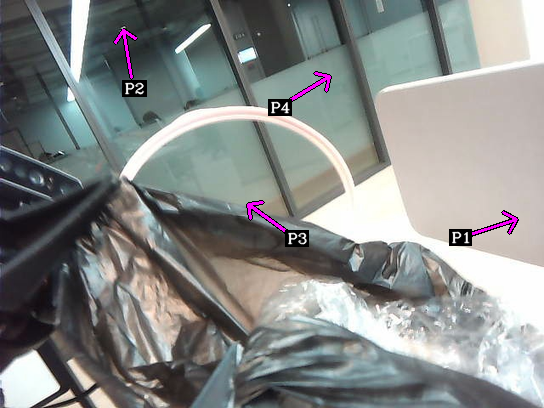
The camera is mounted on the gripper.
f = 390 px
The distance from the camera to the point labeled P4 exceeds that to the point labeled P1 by 264 centimeters.
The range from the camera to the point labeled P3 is 309 centimeters.
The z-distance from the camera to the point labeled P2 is 264 centimeters.
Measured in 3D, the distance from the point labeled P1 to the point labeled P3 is 255 centimeters.
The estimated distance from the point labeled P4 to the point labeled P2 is 161 centimeters.
